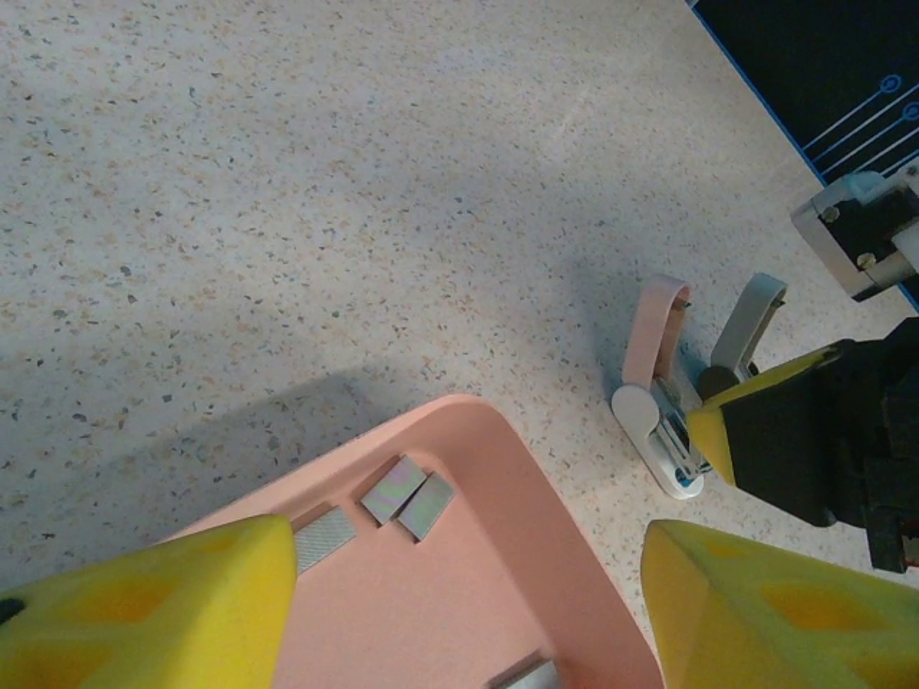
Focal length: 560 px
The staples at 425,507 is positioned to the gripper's left.
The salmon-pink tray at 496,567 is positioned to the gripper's right.
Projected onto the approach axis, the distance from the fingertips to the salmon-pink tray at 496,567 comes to 9 centimeters.
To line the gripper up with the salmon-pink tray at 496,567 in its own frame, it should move 1 centimeter right and 11 centimeters down.
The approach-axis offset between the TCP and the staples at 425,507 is 9 centimeters.
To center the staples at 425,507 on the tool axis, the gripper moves 2 centimeters left and 8 centimeters down.
